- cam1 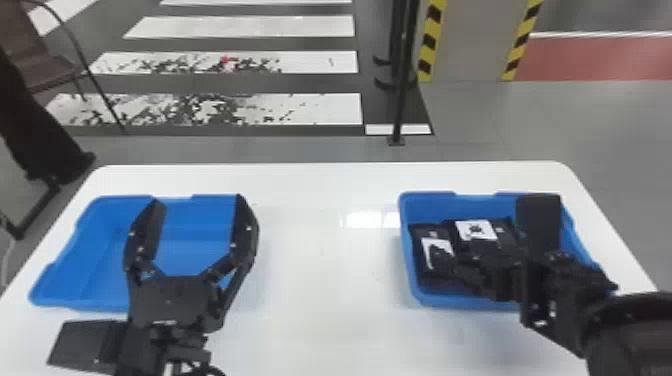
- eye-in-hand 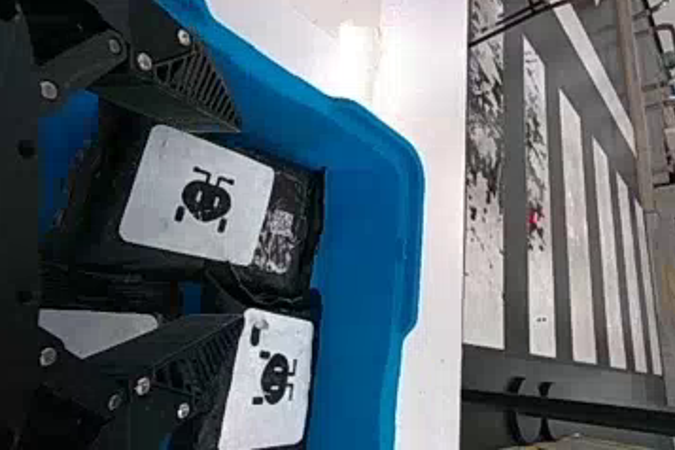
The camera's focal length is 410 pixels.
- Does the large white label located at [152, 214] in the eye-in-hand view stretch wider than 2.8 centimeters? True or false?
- True.
